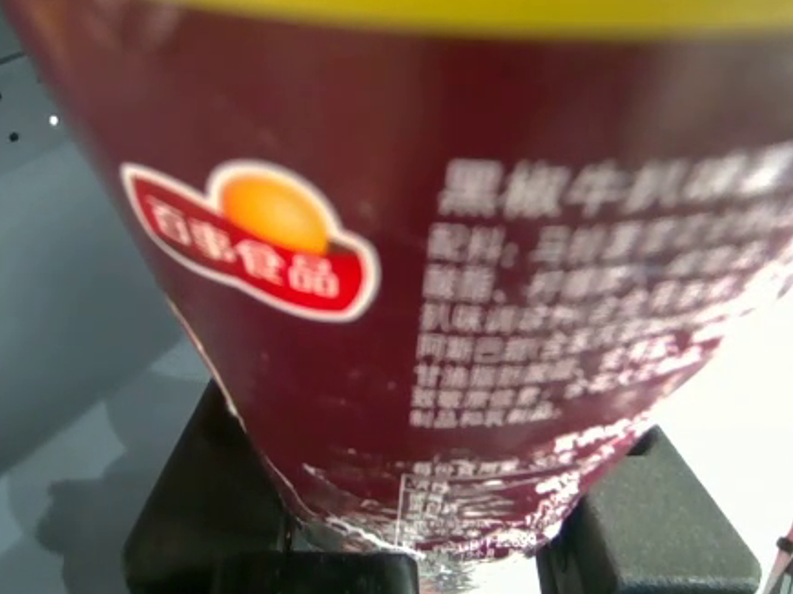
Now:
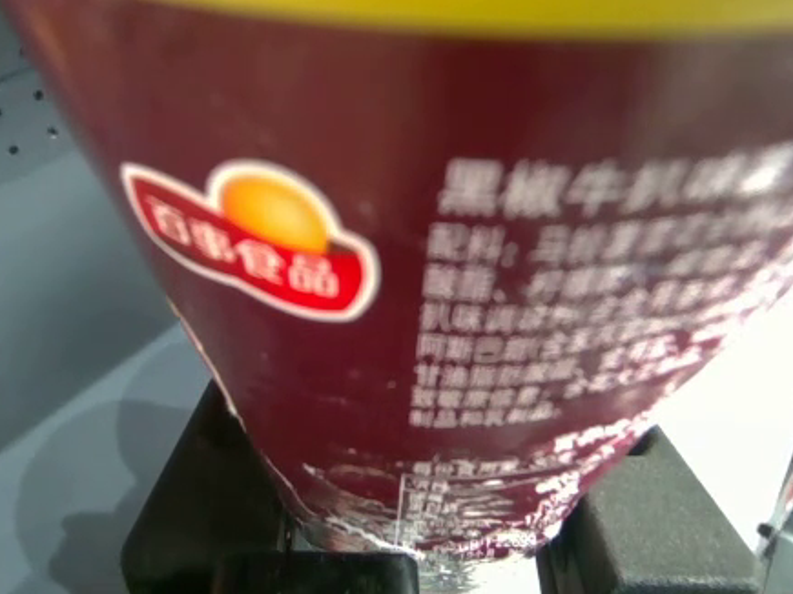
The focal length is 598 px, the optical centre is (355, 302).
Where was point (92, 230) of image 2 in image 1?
[97, 226]
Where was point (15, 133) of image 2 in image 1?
[16, 119]
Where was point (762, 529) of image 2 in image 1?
[782, 543]
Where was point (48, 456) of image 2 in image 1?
[53, 477]
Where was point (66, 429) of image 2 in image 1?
[72, 446]
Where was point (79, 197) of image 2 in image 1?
[83, 190]
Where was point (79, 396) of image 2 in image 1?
[85, 410]
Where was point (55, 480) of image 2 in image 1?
[61, 503]
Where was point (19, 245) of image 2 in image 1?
[19, 241]
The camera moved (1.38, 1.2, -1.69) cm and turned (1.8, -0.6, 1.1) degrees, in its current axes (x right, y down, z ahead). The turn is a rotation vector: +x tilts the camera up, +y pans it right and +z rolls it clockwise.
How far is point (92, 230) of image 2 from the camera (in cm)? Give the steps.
Same point in image 1: (97, 226)
Lens distortion: small
Corrected for the turn = (97, 226) rotated by (-1.8, 0.6, -1.1) degrees = (104, 250)
Disparity in y = 250 − 230 = 20 px
Pixels from centre = 250 − 302 = -52 px
Depth = (focal length × move down − pixels from centre × move ahead) / disparity = (598 × 1.2 − (-52) × (-1.69)) / 20 = (717.6 − 87.88) / 20 = 629.72 / 20 = 31.5 cm
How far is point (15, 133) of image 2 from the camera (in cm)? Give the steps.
Same point in image 1: (16, 119)
Lens distortion: small
Corrected for the turn = (16, 119) rotated by (-1.8, 0.6, -1.1) degrees = (24, 147)
Disparity in y = 147 − 133 = 14 px
Pixels from centre = 147 − 302 = -155 px
Depth = (focal length × move down − pixels from centre × move ahead) / disparity = (598 × 1.2 − (-155) × (-1.69)) / 14 = (717.6 − 261.95) / 14 = 455.65 / 14 = 32.5 cm
